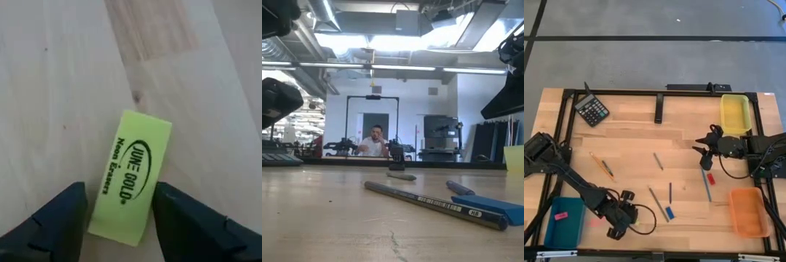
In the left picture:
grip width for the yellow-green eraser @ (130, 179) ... 20 mm
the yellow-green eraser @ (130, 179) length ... 48 mm
